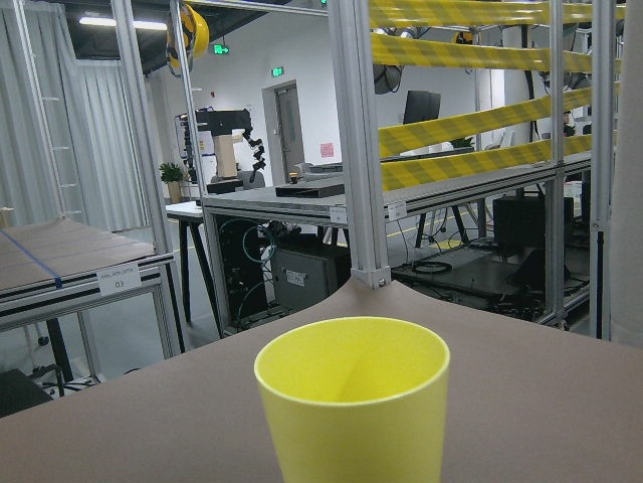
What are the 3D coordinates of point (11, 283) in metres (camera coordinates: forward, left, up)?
(0.874, 0.583, -0.075)

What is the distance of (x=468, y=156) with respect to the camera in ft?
5.637

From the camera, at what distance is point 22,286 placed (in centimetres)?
84.4

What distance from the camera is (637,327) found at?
2.763ft

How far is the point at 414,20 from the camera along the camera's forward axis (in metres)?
1.467

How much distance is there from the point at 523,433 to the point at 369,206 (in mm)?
278

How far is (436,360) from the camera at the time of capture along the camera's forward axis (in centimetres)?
19.4

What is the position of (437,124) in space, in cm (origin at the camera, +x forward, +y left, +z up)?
(159.2, -39.5, 40.6)

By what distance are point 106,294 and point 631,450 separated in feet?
2.971

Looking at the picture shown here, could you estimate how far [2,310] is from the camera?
2.658 ft

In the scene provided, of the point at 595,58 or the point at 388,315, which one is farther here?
the point at 595,58

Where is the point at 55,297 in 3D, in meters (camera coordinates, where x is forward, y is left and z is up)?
(0.858, 0.490, -0.099)

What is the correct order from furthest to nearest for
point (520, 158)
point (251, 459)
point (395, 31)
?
point (520, 158)
point (395, 31)
point (251, 459)

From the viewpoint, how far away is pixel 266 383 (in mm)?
192

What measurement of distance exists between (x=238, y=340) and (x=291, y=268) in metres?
1.816

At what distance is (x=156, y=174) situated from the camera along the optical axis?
97.4 centimetres

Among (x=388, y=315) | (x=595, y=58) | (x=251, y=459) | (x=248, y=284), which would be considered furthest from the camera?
(x=248, y=284)

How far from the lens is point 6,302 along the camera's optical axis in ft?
2.655

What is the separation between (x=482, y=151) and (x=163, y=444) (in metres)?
1.709

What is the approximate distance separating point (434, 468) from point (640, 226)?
32.42 inches

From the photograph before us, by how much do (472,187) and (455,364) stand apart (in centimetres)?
144.5

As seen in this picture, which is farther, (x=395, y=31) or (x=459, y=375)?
(x=395, y=31)

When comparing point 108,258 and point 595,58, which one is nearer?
point 595,58
